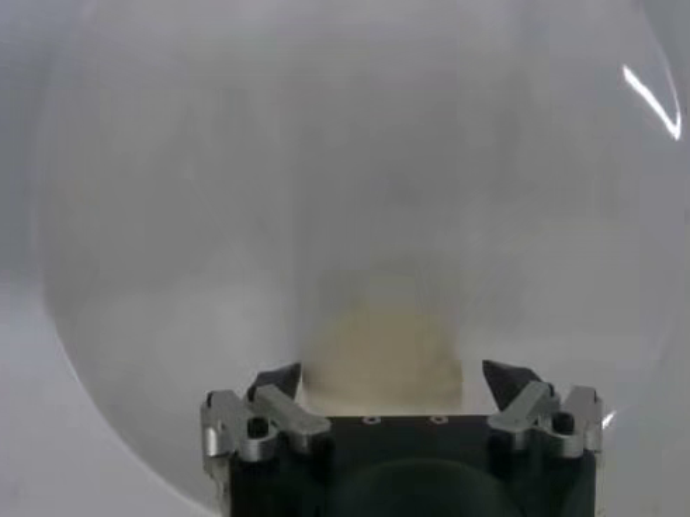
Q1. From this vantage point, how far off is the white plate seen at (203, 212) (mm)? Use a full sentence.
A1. The white plate seen at (203, 212) has a depth from the camera of 213 mm.

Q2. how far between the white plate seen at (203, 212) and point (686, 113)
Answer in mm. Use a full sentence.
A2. The distance from the white plate seen at (203, 212) to point (686, 113) is 275 mm.

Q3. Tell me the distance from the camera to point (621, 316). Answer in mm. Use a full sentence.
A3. The distance from the camera to point (621, 316) comes out to 256 mm.

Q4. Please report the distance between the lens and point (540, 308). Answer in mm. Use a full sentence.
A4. The picture puts point (540, 308) at a depth of 248 mm.

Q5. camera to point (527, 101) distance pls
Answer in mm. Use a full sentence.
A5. The estimated depth of point (527, 101) from the camera is 235 mm.

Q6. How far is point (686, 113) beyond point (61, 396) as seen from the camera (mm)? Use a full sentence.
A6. From the camera, point (686, 113) is more distant than point (61, 396) by 43 mm.

